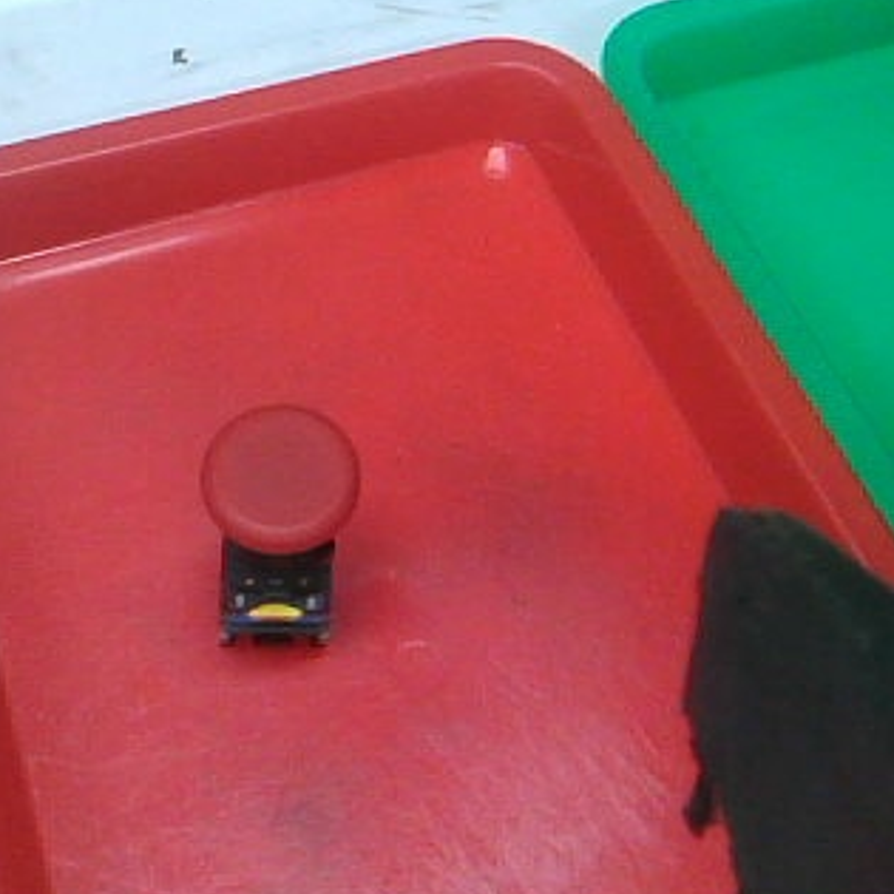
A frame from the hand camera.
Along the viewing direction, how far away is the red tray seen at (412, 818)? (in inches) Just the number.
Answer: 14.0
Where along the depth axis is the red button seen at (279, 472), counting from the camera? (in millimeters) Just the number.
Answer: 329
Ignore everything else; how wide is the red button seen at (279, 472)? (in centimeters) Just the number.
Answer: 3.7
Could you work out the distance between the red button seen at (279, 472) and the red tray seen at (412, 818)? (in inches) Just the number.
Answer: 4.0
